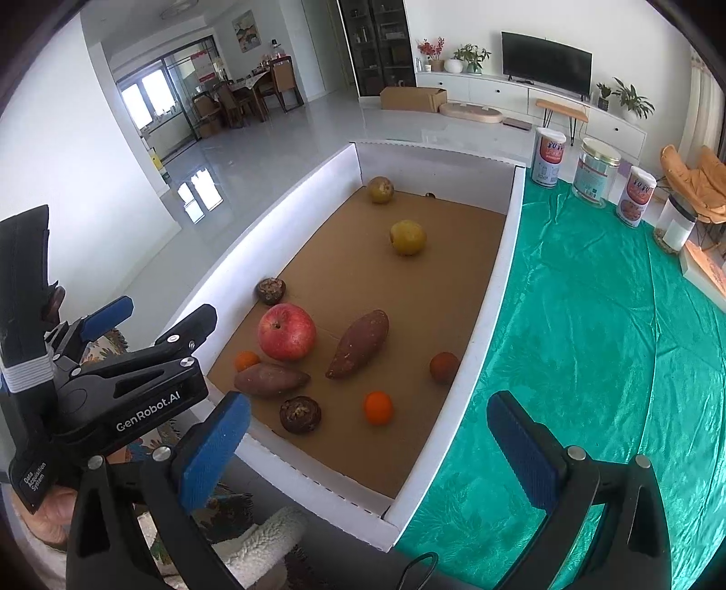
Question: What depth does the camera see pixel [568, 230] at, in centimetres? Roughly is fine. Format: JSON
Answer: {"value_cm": 38}

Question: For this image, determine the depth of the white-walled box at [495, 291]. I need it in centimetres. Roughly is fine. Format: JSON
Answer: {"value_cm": 23}

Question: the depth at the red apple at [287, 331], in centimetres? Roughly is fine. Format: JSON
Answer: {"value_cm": 29}

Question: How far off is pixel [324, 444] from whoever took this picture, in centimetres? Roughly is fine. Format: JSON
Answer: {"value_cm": 27}

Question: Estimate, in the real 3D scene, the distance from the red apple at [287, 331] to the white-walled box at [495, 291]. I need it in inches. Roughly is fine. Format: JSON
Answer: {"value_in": 8}

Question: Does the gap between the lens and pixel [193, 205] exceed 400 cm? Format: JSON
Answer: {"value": false}

